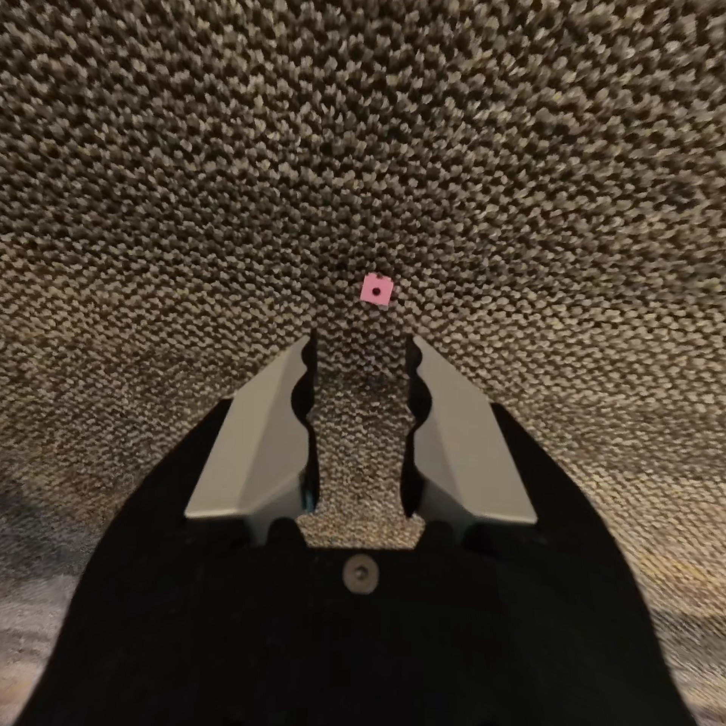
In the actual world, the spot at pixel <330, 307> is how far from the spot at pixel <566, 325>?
Approximately 13.8 cm.
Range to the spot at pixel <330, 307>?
Approximately 18.2 cm.
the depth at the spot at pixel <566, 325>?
Approximately 17.7 cm.
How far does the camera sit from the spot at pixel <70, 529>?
Approximately 31.7 cm.
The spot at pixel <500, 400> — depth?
Approximately 20.7 cm.
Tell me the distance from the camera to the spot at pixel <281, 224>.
Approximately 15.9 cm.
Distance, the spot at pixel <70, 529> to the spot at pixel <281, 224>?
Approximately 39.2 cm.
